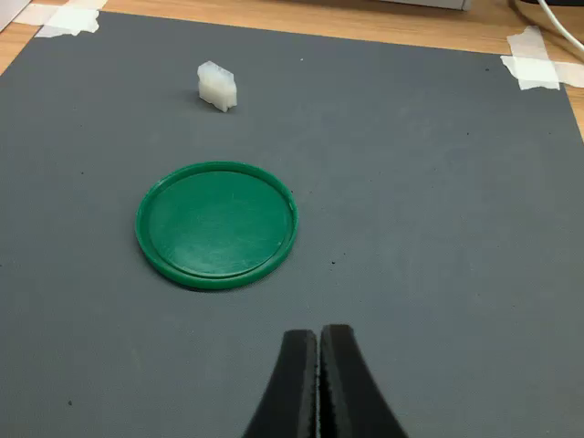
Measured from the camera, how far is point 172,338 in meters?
0.261

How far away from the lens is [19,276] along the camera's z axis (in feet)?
0.927

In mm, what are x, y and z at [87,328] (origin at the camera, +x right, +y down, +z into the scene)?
(-97, 52, 264)

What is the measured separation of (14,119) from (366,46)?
25.6 cm

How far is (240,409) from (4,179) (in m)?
0.200

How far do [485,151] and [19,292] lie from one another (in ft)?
0.919

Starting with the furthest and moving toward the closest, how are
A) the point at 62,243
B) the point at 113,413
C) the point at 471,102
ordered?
the point at 471,102
the point at 62,243
the point at 113,413

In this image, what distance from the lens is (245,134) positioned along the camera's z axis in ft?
1.173

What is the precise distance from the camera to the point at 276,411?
0.130 meters

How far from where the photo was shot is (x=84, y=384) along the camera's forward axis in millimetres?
246

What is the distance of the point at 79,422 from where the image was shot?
23.5 centimetres

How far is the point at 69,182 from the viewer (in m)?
0.326

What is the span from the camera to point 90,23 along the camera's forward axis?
441 mm

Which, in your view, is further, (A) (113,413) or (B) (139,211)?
(B) (139,211)

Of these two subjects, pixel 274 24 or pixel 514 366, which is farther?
pixel 274 24

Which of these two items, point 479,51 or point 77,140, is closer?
point 77,140

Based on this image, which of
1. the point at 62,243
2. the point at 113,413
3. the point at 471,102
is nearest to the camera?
the point at 113,413

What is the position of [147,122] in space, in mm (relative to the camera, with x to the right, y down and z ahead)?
(-95, -63, 363)

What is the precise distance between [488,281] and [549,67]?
0.691ft

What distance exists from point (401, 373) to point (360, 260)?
6.5 cm

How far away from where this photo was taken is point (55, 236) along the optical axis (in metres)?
0.299

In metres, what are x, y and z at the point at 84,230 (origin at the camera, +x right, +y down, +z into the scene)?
(-0.113, 0.006, 0.303)

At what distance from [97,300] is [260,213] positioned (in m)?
0.096
